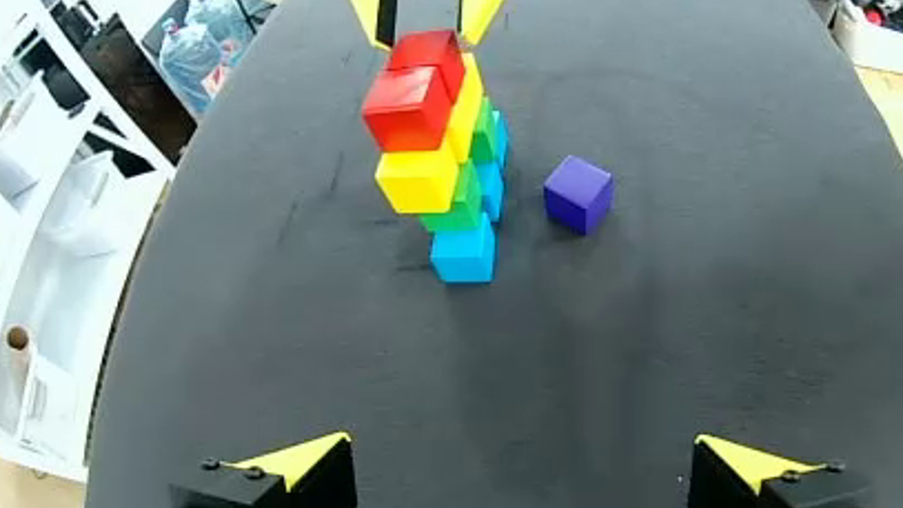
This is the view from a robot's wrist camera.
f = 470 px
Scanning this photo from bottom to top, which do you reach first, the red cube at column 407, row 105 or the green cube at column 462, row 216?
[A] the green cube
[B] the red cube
A
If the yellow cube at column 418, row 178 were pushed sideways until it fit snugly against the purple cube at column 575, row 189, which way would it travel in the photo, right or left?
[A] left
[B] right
B
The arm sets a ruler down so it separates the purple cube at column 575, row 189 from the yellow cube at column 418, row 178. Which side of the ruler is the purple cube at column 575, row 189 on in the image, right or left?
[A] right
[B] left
A
